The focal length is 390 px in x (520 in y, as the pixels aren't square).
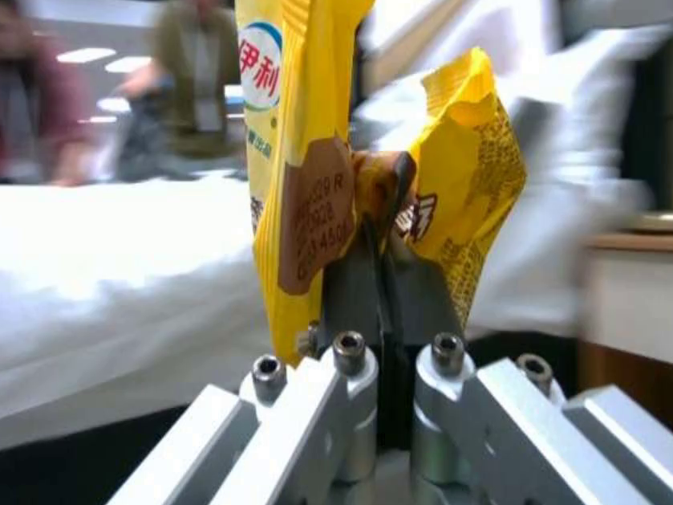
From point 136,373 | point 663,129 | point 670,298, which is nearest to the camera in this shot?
point 136,373

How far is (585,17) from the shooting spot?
777 millimetres

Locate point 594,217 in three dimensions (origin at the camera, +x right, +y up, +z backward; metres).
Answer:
(0.491, 0.050, -0.724)

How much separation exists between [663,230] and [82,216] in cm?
91.7

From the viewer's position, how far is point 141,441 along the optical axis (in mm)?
549

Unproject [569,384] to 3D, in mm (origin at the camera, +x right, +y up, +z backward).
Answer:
(470, -199, -767)

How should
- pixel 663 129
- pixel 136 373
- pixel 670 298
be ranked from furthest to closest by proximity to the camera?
pixel 663 129 → pixel 670 298 → pixel 136 373

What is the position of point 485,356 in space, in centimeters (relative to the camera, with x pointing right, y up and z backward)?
(26.9, -14.1, -69.2)

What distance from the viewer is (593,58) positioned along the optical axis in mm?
823

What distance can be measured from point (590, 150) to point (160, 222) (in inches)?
32.22

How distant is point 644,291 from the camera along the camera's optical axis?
667mm

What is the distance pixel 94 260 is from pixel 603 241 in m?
0.829

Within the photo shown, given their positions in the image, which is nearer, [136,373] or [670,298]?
[136,373]

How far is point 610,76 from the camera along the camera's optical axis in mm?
805

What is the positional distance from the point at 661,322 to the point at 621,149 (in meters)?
0.295

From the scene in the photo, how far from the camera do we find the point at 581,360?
2.504ft

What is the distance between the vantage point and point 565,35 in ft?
2.648

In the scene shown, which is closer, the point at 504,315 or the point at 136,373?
the point at 136,373

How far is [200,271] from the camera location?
49.2cm

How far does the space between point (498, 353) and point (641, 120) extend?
0.511 m

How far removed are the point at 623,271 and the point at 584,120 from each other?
0.260 metres

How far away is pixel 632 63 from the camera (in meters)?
0.801

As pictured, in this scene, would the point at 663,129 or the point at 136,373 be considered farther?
the point at 663,129
